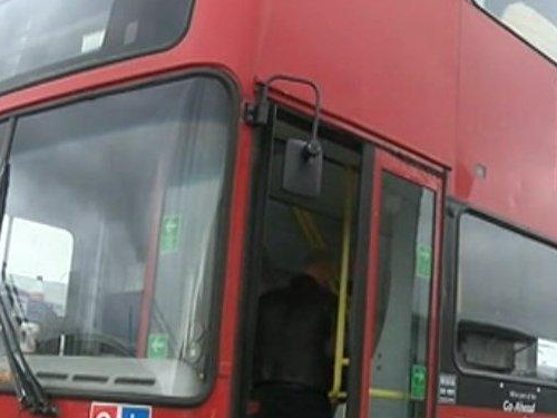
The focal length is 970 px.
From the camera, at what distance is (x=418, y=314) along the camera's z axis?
15.5 feet

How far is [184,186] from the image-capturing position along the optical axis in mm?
3911

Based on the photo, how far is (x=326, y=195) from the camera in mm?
5469

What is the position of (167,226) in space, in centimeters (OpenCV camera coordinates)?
(-44, 7, 389)

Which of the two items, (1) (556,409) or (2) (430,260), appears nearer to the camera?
(2) (430,260)

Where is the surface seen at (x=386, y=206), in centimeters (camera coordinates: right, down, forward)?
(51, -1, 456)

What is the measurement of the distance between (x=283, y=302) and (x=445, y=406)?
978mm

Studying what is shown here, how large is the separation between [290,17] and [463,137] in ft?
4.75

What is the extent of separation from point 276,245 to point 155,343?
1894mm

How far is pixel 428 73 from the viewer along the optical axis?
509cm

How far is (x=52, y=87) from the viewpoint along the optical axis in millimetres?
4555

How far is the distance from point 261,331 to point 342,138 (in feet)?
3.45

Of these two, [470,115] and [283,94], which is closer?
[283,94]

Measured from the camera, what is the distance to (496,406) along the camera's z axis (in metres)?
5.28

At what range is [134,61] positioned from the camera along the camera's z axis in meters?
4.24

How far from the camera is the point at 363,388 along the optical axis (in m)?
4.26

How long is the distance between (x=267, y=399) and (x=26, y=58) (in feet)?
6.81

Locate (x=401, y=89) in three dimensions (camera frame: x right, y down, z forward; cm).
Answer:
(62, -60, 485)

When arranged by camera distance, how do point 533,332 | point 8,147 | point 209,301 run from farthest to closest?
point 533,332 > point 8,147 > point 209,301

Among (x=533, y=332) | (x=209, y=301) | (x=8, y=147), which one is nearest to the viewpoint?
(x=209, y=301)

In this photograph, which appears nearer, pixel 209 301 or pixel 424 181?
pixel 209 301

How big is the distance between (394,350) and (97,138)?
5.48 ft

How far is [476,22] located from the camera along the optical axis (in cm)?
557
